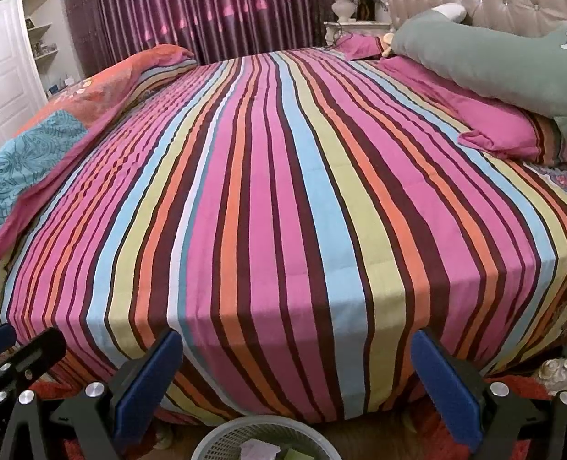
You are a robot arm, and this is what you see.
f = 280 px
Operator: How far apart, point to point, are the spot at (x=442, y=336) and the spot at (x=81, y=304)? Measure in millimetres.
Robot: 421 mm
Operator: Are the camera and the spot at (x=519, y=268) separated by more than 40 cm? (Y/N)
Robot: N
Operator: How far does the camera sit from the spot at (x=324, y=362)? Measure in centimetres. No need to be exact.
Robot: 27 cm
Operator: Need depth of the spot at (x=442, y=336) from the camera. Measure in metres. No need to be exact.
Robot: 0.25 m
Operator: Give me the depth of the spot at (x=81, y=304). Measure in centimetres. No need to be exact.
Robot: 27 cm
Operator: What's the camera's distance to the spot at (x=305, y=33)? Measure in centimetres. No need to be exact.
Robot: 232 cm
